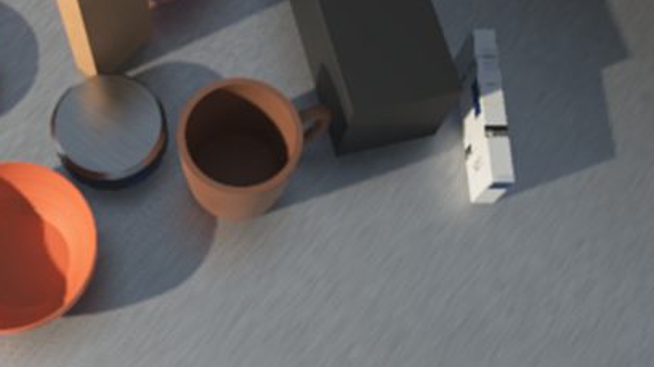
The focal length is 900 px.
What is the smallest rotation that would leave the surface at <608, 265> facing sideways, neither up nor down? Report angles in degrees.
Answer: 90
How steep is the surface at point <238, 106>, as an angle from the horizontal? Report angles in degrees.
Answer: 86
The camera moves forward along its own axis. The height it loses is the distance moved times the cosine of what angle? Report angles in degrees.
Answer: 20
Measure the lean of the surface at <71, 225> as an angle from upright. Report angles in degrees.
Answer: 43
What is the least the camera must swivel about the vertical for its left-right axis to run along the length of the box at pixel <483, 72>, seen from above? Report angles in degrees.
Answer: 87
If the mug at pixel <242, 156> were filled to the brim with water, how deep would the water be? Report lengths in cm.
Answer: 8
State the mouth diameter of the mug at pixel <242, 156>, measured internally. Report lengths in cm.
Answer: 8
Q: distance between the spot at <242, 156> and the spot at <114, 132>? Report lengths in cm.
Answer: 10
